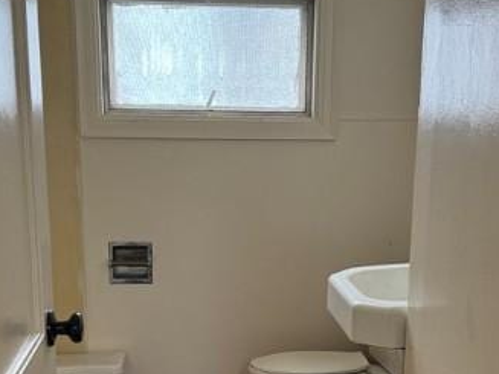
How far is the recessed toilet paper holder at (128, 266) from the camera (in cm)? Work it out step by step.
Edge pixels: (108, 263), (153, 263)
True span ≈ 18.1 cm
Span in the image = 153 - 108 = 45 px
Focal length ≈ 760 px
Depth = focal length * true span / span in the image = 760 * 18.1 / 45 = 305.7 cm
